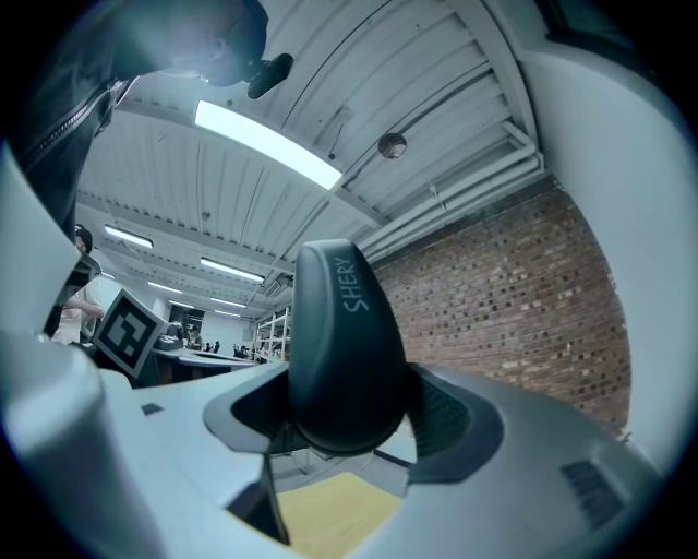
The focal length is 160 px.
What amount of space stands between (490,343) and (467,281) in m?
0.58

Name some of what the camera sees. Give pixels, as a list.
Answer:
- case (344, 344)

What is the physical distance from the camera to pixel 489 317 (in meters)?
1.11

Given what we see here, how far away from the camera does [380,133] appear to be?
1.09 m

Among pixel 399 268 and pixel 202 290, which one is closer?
pixel 399 268

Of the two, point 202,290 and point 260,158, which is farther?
point 202,290

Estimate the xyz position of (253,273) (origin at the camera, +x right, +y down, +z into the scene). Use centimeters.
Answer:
(-178.7, -16.0, 276.0)

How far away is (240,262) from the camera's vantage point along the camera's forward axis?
2984 mm

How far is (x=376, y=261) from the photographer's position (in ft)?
7.61

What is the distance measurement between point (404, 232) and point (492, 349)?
138.8 cm

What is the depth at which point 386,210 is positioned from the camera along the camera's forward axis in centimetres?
190.7

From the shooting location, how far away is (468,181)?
1.08 m

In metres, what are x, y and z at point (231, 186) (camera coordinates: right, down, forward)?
(-1.348, -1.086, 1.466)

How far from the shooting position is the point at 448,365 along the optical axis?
125.1cm

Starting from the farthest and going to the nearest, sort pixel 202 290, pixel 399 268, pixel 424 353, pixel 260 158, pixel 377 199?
pixel 202 290
pixel 399 268
pixel 377 199
pixel 424 353
pixel 260 158

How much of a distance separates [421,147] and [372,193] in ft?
2.26

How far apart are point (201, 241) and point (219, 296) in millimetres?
2659

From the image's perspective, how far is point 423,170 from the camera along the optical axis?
1386 millimetres
